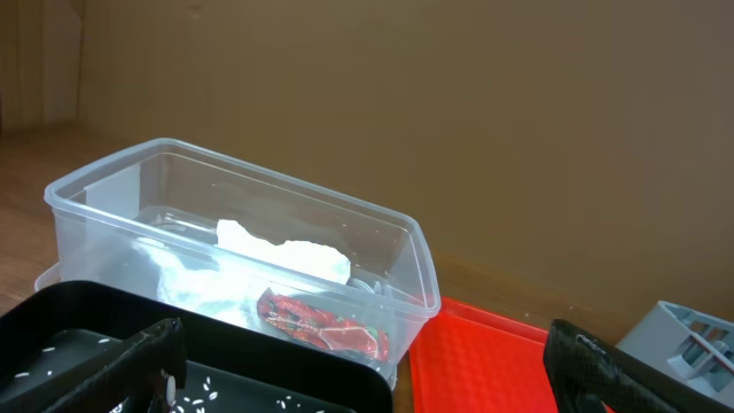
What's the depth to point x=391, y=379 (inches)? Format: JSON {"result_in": 13.7}
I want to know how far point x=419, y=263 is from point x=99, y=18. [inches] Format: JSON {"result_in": 24.0}
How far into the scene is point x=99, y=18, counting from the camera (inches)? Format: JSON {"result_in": 22.3}
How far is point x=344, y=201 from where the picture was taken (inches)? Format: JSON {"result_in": 17.6}
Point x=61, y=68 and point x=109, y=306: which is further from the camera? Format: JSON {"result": "point x=61, y=68"}
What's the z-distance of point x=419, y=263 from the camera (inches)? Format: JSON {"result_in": 15.1}
